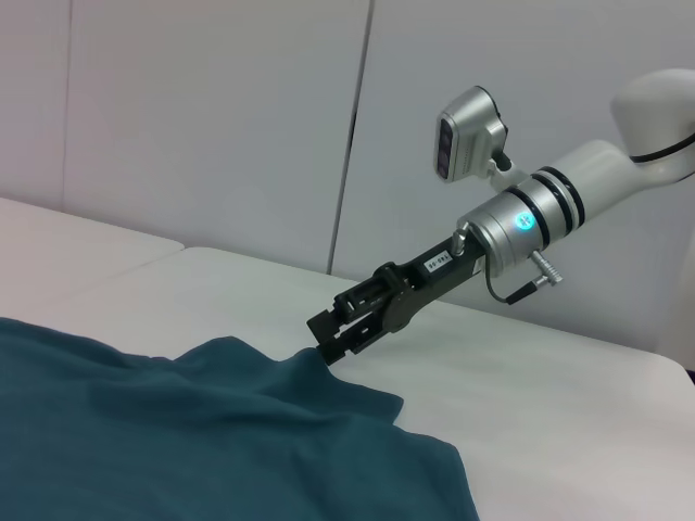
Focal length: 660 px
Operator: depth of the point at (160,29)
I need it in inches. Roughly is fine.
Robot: 32 in
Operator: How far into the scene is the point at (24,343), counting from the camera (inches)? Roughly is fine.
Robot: 20 in
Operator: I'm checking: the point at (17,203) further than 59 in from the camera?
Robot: no
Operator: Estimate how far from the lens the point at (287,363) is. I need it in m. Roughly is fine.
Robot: 0.52 m
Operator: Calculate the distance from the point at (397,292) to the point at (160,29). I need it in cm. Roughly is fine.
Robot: 51 cm
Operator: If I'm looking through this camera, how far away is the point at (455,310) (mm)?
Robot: 774 mm
